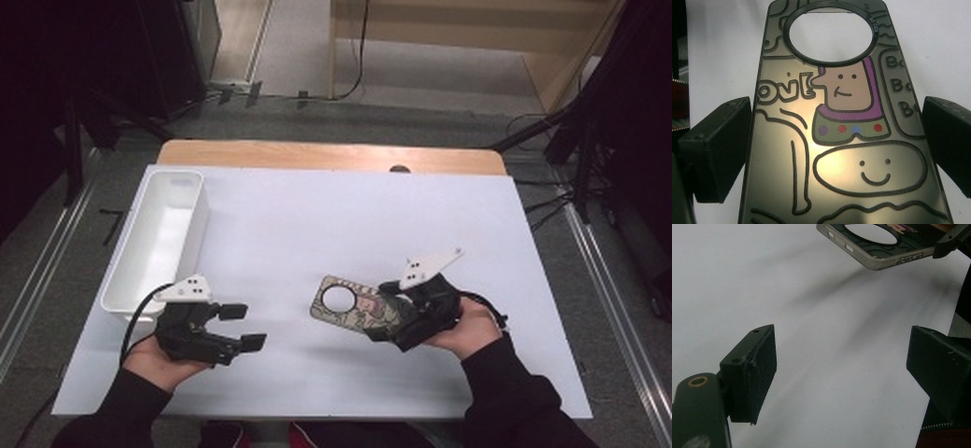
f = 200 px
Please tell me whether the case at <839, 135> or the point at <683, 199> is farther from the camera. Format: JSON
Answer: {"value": "case at <839, 135>"}
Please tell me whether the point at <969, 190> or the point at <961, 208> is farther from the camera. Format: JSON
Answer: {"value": "point at <961, 208>"}
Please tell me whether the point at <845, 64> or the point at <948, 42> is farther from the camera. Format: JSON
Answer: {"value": "point at <948, 42>"}
